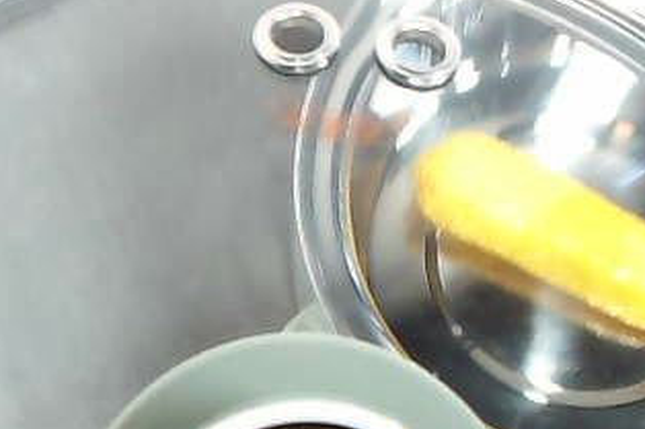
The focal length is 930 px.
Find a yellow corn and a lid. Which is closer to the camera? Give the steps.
Yellow corn: at (485, 193), depth ~ 37.2 cm
Lid: at (33, 206), depth ~ 48.5 cm
Depths: 37.2 < 48.5
Closer: yellow corn
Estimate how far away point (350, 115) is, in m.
0.358
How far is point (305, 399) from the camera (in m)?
0.112
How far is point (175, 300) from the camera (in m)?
0.467
